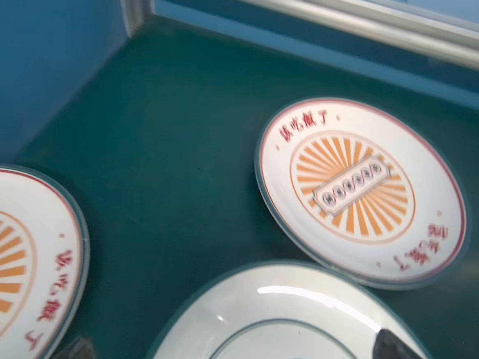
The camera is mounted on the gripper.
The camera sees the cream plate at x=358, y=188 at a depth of 269 mm.
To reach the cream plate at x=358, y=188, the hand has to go right.
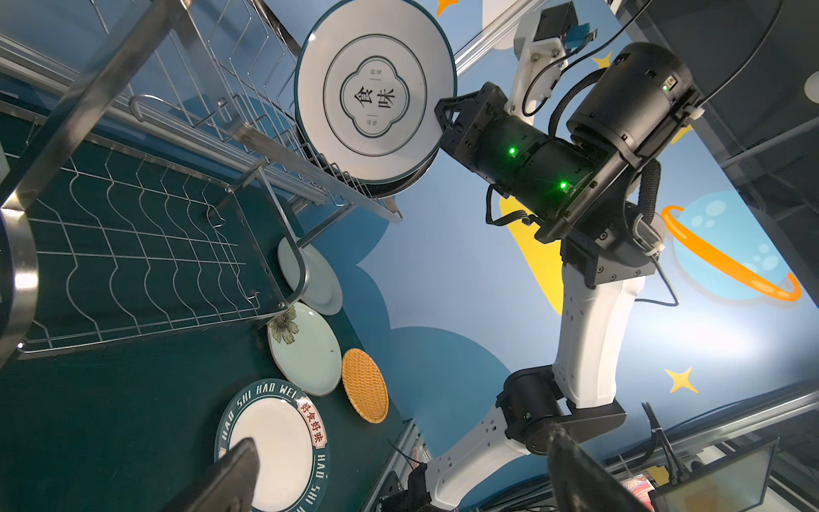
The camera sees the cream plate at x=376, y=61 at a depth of 342 mm.
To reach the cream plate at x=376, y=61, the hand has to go left.
